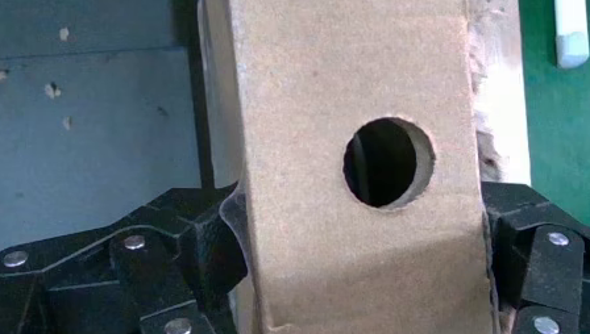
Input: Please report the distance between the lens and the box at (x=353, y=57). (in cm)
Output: That's 11.6 centimeters.
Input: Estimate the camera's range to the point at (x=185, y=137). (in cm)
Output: I'd say 37.0 centimeters.
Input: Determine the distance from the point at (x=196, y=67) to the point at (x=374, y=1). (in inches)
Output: roughly 10.3 inches
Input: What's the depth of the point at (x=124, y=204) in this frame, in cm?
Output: The depth is 36.9 centimeters.
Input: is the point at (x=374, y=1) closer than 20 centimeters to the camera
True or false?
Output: True.
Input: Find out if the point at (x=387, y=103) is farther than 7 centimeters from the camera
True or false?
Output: True.
